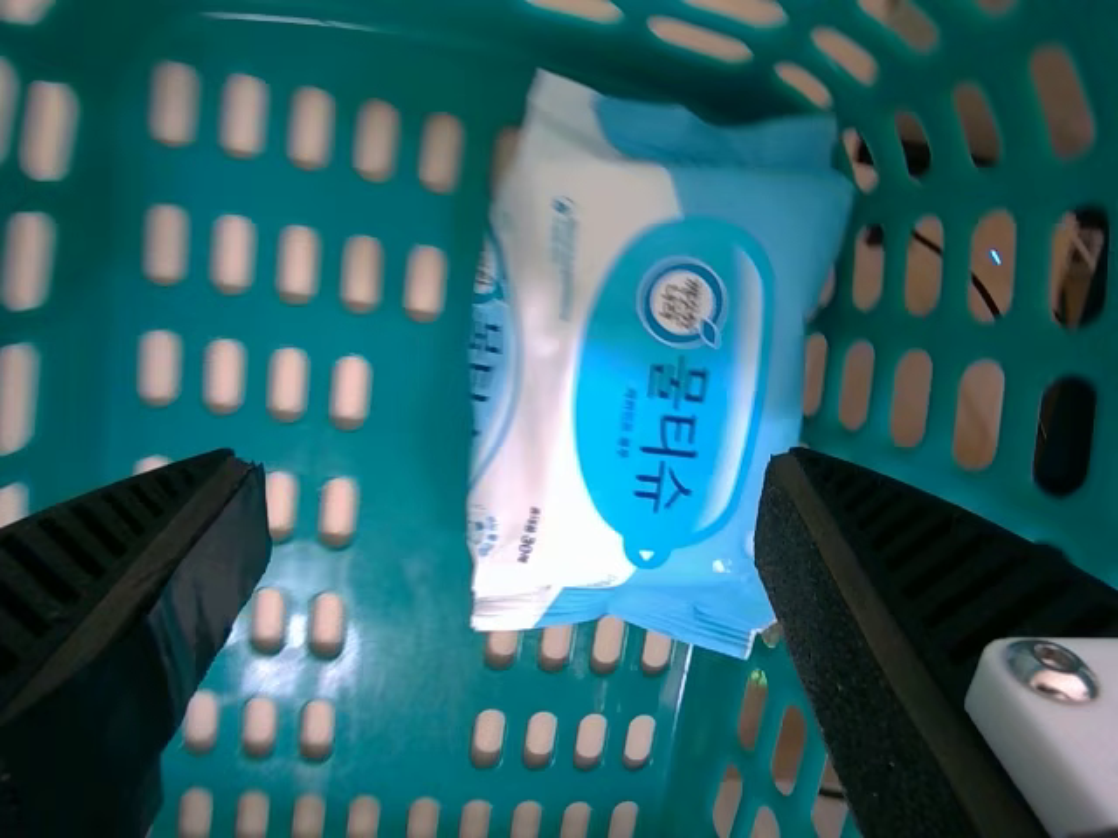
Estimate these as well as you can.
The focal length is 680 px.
Width across the wet wipes pack near x=661, y=243, please. Answer in a sentence. -> From the image, the width of the wet wipes pack near x=661, y=243 is estimated at 8.5 centimetres.
Distance from camera: which is greater, the teal basket near x=247, y=182 or the wet wipes pack near x=661, y=243? Answer in a sentence. -> Of the teal basket near x=247, y=182 and the wet wipes pack near x=661, y=243, the one sitting further away is the teal basket.
What's the end-to-end length of the wet wipes pack near x=661, y=243? Answer in a sentence. -> In real life, the wet wipes pack near x=661, y=243 is about 13.4 centimetres long.
